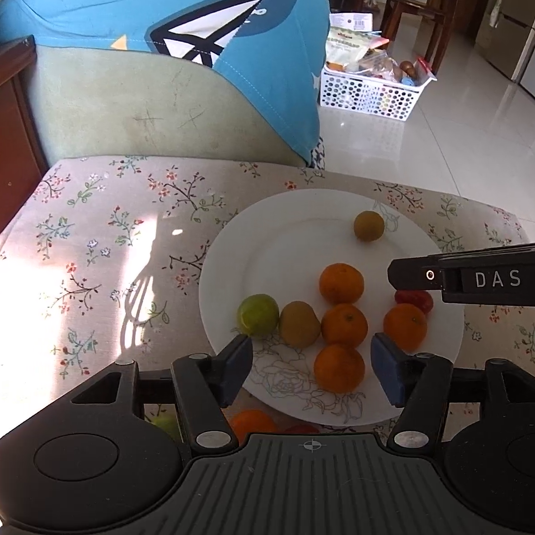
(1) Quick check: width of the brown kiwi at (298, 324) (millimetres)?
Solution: It's about 27 mm across.
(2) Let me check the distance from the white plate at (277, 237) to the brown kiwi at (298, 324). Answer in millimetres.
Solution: About 89 mm apart.
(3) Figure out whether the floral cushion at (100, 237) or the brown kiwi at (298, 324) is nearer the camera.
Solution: The brown kiwi is nearer.
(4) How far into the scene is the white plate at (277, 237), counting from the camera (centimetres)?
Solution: The camera is 27.7 cm from the white plate at (277, 237).
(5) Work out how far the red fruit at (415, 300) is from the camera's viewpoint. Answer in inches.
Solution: Looks like 9.6 in.
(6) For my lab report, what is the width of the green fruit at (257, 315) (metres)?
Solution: Best guess: 0.027 m.
